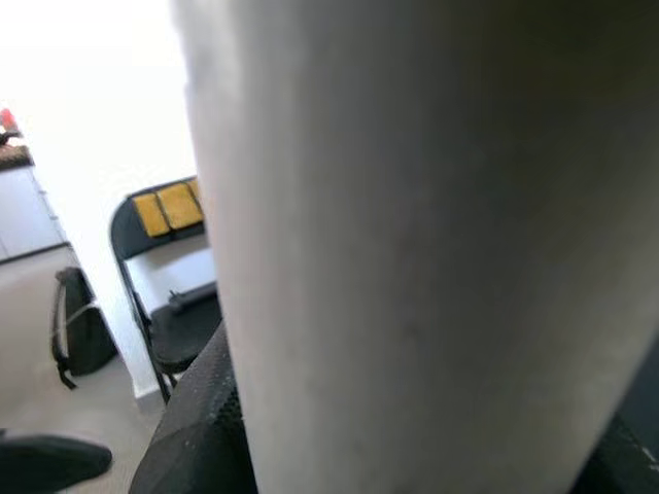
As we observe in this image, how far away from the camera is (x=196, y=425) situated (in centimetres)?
6.3

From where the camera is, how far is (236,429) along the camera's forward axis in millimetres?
65

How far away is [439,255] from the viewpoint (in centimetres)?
4.5

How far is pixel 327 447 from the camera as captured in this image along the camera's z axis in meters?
0.058

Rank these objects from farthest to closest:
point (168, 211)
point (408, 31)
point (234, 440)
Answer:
1. point (168, 211)
2. point (234, 440)
3. point (408, 31)

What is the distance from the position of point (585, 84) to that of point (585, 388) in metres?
0.038

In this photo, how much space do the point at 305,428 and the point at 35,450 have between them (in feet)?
0.632

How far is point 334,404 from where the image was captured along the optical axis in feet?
0.179

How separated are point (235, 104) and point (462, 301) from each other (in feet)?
0.110

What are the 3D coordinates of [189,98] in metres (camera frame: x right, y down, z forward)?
(-0.017, -0.018, 0.050)

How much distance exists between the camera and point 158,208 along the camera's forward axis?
1.074 m

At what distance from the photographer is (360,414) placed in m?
0.054

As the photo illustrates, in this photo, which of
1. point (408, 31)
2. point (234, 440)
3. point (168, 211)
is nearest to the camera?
point (408, 31)

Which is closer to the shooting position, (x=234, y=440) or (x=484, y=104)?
(x=484, y=104)

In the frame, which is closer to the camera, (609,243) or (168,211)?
(609,243)

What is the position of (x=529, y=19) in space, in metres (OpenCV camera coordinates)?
(0.018, -0.020, 0.037)

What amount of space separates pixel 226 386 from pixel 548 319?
4.7cm

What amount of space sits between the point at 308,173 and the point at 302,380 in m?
0.027

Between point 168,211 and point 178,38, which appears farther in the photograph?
point 168,211

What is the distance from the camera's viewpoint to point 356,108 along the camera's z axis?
4.1 centimetres

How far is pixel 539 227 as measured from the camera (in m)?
0.043

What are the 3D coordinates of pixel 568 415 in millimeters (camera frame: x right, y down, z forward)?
(32, 23, 56)
